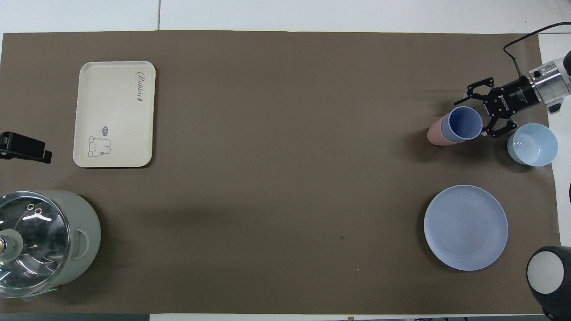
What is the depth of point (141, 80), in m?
0.882
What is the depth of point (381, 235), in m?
0.839
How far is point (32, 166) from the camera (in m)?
0.853
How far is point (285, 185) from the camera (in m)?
0.847
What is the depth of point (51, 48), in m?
0.905
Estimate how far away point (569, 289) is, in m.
0.456
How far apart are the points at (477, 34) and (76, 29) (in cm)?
119.2
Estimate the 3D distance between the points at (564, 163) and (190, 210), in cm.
104.8
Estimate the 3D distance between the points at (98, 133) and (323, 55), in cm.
68.1
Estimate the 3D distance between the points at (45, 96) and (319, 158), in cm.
80.9
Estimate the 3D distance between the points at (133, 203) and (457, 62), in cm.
100.4
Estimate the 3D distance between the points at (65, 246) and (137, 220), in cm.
17.1
